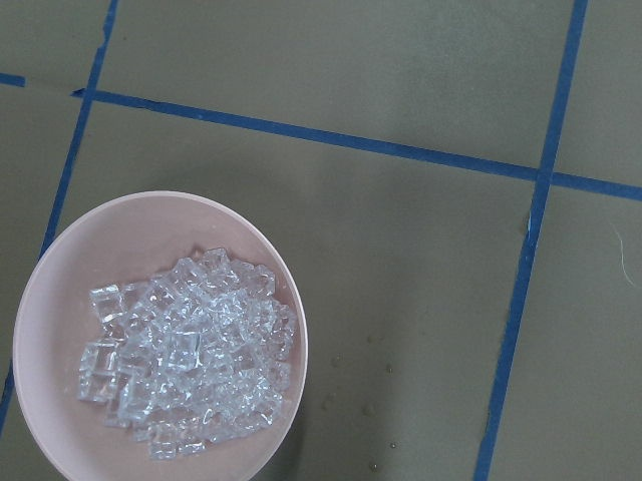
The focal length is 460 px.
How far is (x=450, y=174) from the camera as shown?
0.371 meters

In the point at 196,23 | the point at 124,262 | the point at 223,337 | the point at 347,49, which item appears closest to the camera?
the point at 223,337

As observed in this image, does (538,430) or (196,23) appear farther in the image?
(196,23)

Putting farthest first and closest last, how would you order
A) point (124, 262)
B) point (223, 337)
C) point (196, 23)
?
point (196, 23), point (124, 262), point (223, 337)

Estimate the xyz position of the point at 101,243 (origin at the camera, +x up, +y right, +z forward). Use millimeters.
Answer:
(-3, -161, 339)

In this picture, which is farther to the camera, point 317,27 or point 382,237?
point 317,27

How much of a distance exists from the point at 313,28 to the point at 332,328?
0.843ft

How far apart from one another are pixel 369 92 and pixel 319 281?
16.3 centimetres

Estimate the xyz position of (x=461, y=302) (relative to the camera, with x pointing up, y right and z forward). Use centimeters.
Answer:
(-4.9, 10.8, 36.0)

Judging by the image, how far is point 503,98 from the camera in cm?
37.0

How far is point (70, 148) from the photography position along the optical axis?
429mm

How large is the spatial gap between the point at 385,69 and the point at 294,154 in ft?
0.342

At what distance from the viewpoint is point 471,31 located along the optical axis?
38.0 cm

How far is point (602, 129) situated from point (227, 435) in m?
0.364

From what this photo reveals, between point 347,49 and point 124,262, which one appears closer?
point 124,262

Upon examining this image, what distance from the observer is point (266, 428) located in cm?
32.2

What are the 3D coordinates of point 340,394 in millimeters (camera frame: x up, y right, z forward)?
(-123, 14, 367)

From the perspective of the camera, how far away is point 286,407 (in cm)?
30.4

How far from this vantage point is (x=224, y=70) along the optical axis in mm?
412

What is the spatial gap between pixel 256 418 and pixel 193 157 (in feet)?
0.736

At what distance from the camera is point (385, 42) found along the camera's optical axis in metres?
0.391

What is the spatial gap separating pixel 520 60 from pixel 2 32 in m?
0.486

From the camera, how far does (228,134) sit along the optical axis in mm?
405
